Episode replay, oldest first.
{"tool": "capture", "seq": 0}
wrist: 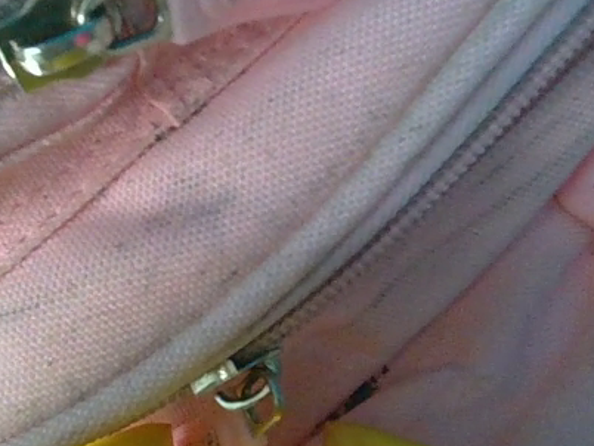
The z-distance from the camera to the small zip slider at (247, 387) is 9 cm.
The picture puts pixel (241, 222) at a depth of 7 cm.
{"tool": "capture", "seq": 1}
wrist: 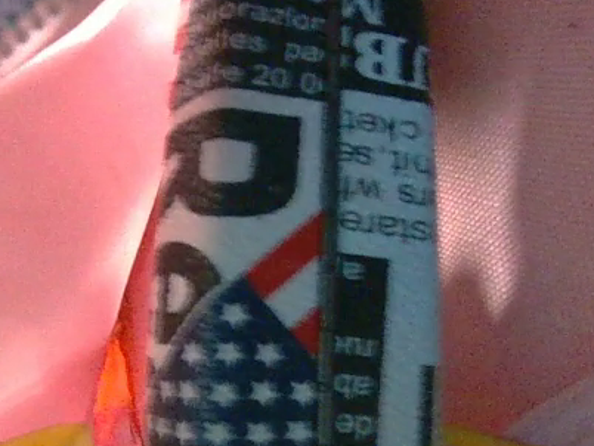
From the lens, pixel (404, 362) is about 7 cm away.
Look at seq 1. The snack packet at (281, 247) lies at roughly 6 cm from the camera.
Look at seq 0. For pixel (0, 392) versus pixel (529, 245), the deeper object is pixel (529, 245).
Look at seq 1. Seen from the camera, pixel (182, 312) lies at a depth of 6 cm.
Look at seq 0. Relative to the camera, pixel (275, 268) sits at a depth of 7 cm.
